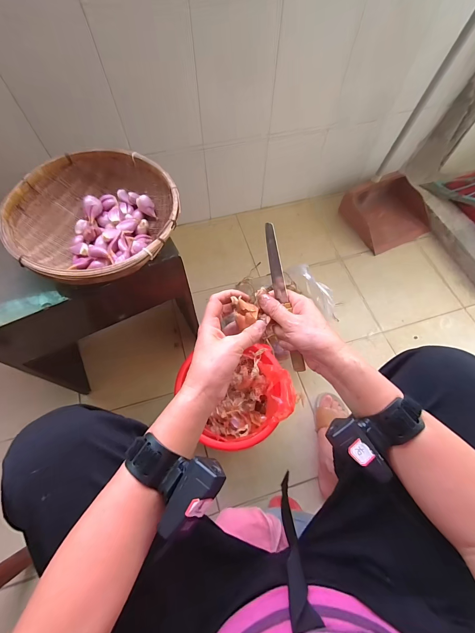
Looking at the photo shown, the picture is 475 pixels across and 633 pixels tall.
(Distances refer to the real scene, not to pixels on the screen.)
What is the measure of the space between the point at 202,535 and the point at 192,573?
0.132 ft

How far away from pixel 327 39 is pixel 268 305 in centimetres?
72.2

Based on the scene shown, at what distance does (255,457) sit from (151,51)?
3.195ft

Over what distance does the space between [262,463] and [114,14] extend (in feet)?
3.354

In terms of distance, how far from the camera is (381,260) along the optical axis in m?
0.966

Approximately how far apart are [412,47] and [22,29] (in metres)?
0.973

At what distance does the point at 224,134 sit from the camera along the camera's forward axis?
2.611 feet

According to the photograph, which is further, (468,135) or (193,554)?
(468,135)

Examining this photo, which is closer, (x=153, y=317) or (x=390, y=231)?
(x=153, y=317)

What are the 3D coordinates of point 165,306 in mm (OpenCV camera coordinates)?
(-216, -30, 833)

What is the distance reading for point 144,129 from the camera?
2.347ft

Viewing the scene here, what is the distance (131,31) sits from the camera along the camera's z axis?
0.566 meters

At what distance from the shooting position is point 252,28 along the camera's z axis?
0.616 metres

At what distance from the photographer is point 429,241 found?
3.262 ft

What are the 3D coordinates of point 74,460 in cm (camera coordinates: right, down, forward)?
(-17.0, 15.0, 28.9)

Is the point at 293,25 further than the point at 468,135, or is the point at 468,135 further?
the point at 468,135

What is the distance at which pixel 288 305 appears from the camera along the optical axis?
1.158ft

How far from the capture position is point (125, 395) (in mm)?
766

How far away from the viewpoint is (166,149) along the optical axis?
2.541 feet

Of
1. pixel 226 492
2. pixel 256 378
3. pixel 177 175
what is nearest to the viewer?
pixel 256 378

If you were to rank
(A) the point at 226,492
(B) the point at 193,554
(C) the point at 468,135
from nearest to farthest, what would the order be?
(B) the point at 193,554, (A) the point at 226,492, (C) the point at 468,135

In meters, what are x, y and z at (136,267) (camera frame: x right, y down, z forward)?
(-0.140, -0.068, 0.382)

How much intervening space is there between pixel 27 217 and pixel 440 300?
1103 mm
